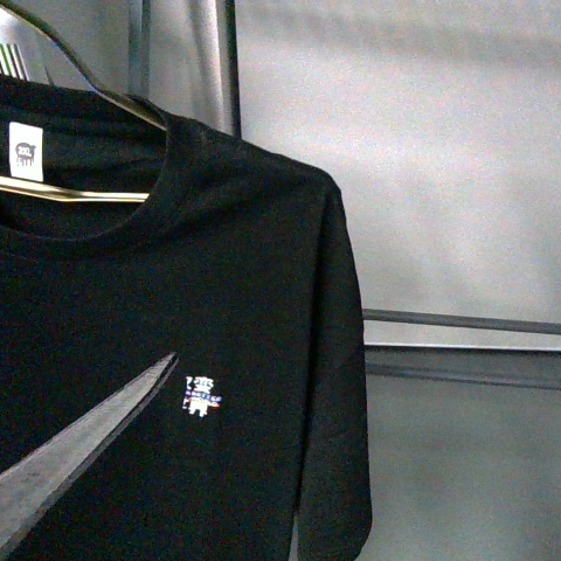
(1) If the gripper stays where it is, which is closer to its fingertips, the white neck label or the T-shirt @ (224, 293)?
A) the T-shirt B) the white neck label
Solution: A
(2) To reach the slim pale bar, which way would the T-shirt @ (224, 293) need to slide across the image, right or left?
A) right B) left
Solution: B
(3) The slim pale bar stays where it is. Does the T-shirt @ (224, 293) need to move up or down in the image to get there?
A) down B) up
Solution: B
